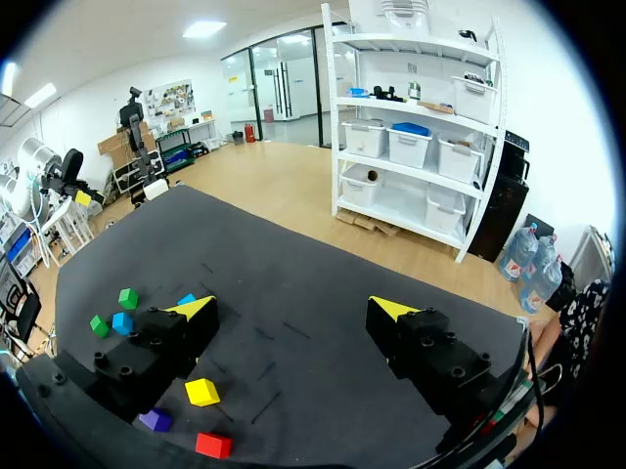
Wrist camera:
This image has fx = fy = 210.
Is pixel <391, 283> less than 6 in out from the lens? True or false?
False.
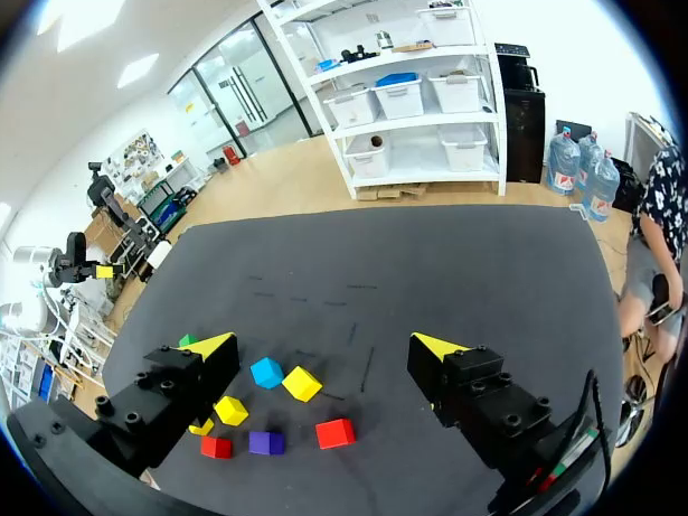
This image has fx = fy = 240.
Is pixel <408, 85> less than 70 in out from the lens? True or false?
True.
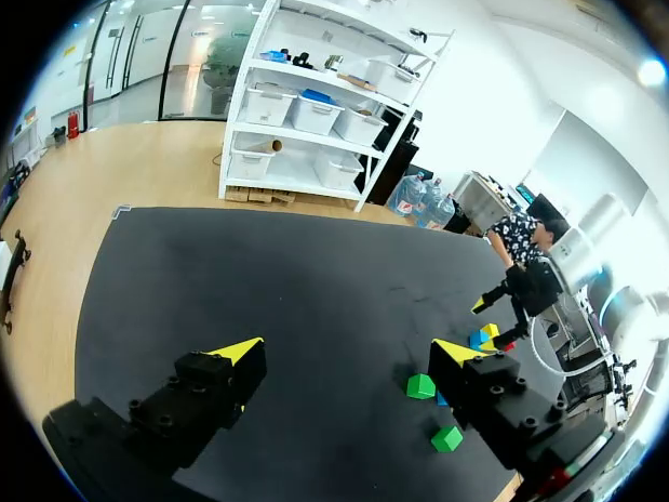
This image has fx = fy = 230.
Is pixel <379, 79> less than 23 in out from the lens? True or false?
False.
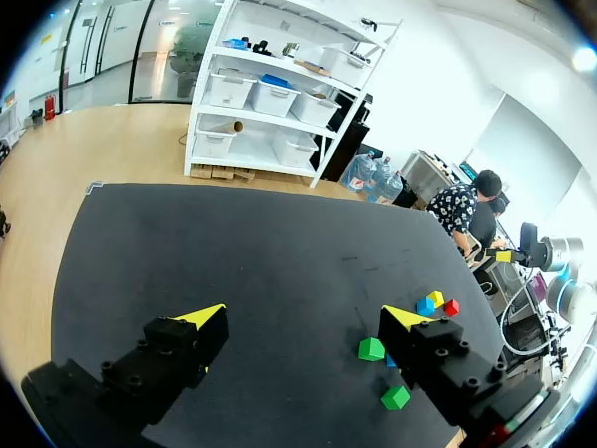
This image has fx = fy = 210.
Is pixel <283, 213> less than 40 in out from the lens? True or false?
True.
